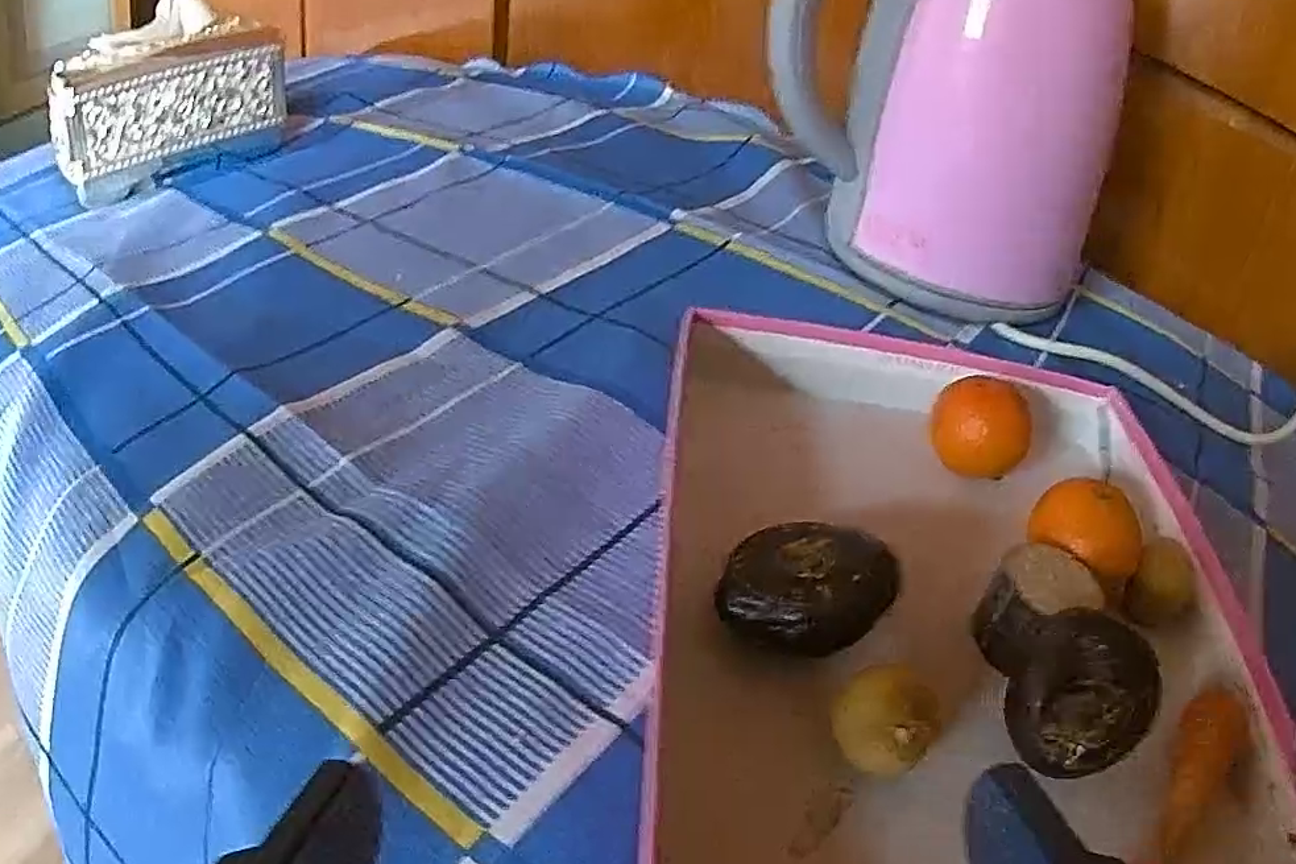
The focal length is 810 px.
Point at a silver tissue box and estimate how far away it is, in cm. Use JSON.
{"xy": [169, 108], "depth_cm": 41.3}
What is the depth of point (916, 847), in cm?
18.2
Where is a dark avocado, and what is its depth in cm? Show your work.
Location: (804, 587)
Opposite edges: (721, 575), (892, 604)
Size in pixels = sqrt((892 - 721)^2 + (604 - 575)^2) = 173 px
Actual size ≈ 4.6 cm
Distance from the camera = focal length * actual size / size in pixels = 810 * 4.6 / 173 = 21.5 cm
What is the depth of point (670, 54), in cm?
61.1
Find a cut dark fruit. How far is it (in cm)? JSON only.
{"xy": [1036, 606], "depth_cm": 20.8}
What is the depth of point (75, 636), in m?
0.21
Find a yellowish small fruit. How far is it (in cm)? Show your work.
Location: (886, 719)
Opposite edges: (842, 758), (923, 682)
Size in pixels = sqrt((923 - 842)^2 + (758 - 682)^2) = 111 px
Actual size ≈ 2.7 cm
Distance from the camera = focal length * actual size / size in pixels = 810 * 2.7 / 111 = 19.7 cm
